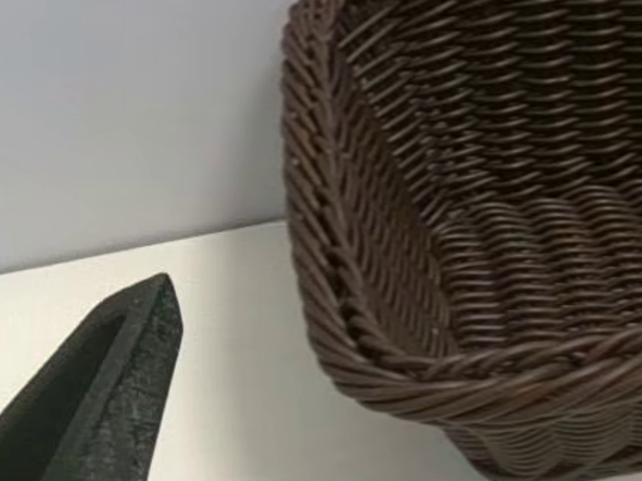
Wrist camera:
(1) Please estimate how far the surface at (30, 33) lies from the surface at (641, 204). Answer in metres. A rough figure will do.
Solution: Estimated: 0.24 metres.
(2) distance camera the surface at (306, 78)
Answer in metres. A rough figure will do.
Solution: The camera is 0.32 metres from the surface at (306, 78).
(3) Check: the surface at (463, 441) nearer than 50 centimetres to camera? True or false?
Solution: true
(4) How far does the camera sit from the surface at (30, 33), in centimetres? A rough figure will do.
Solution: The camera is 38 centimetres from the surface at (30, 33).
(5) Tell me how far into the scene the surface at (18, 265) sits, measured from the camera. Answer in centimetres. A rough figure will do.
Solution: I'd say 45 centimetres.
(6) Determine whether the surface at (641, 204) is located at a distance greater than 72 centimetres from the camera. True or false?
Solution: false
